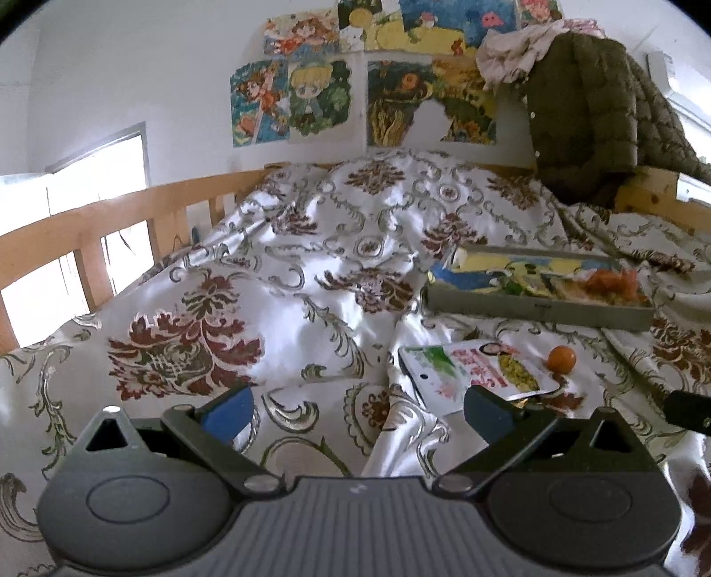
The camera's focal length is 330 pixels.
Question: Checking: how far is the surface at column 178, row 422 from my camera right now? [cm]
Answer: Close to 7.8 cm.

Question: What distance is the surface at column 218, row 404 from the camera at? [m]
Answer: 0.106 m or so.

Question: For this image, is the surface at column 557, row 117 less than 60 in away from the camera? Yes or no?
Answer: Yes.

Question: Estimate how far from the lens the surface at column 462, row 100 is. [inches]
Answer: Approximately 42.4 in.

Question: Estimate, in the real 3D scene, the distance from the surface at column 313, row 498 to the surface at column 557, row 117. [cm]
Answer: Looks like 114.5 cm.

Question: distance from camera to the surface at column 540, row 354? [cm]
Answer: Somewhere near 34.7 cm.

